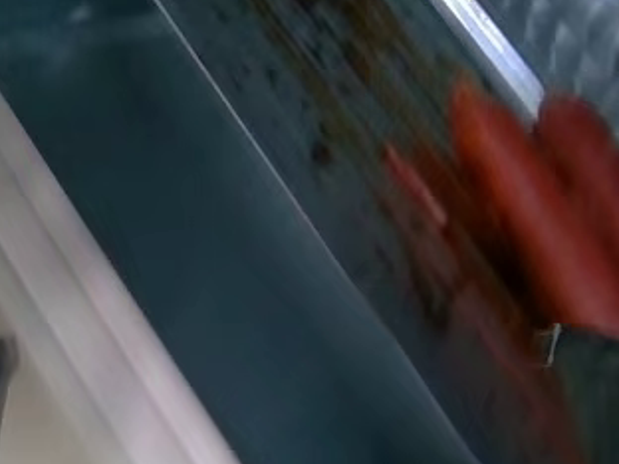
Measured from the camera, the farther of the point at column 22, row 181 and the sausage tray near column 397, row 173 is the sausage tray near column 397, row 173.
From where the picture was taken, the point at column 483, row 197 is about 216 mm away.
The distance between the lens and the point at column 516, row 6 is 305 mm.
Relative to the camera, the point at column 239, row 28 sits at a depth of 186 mm.
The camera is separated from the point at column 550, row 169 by 216 mm.
